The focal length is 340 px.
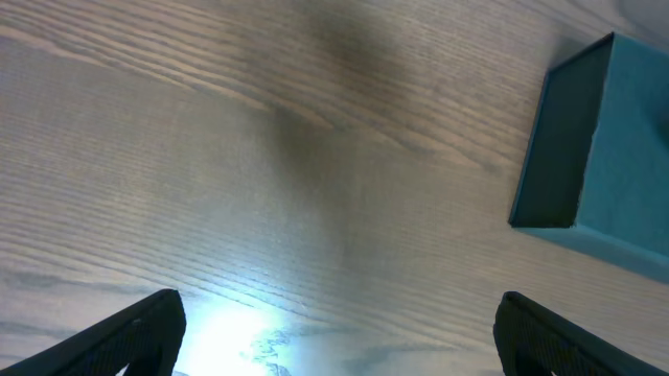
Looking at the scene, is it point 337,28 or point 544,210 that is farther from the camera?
point 337,28

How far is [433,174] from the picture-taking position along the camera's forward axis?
1.141 feet

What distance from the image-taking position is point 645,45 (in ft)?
0.99

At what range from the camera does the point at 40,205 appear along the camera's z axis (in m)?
0.29

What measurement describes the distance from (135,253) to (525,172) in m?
0.39

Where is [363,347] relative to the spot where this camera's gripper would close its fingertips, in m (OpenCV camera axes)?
(0.026, 0.116, 0.224)

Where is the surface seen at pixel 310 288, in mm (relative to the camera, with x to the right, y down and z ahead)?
(-25, 93, 318)

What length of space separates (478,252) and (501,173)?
8.7 cm

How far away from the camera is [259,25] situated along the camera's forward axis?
1.108 ft

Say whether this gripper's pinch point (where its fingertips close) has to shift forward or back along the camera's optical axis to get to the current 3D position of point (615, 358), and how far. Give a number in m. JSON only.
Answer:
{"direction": "back", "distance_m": 0.036}

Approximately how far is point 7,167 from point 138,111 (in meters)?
0.12

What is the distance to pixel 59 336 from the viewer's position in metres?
0.28

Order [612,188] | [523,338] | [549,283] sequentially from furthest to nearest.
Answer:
1. [549,283]
2. [612,188]
3. [523,338]

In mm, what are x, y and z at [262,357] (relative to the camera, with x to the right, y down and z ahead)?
(-67, 153, 306)

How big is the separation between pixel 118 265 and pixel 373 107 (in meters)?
0.28

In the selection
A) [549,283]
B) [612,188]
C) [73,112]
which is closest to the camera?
[612,188]

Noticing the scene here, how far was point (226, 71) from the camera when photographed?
32.8 centimetres

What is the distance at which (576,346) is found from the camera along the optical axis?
0.06m

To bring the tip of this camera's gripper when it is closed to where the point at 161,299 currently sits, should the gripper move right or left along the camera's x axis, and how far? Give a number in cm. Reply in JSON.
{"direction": "left", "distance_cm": 4.4}

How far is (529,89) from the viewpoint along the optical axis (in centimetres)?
37.5

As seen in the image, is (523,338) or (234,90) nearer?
(523,338)

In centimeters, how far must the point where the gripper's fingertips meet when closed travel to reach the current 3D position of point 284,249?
22.9

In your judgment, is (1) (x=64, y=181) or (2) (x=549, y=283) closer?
(1) (x=64, y=181)

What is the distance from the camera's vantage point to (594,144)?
0.932 ft

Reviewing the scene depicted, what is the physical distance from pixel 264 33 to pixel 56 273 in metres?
0.29

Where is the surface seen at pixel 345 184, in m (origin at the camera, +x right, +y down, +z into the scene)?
(0.008, -0.005, 0.333)

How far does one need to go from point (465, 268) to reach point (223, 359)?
0.807 ft
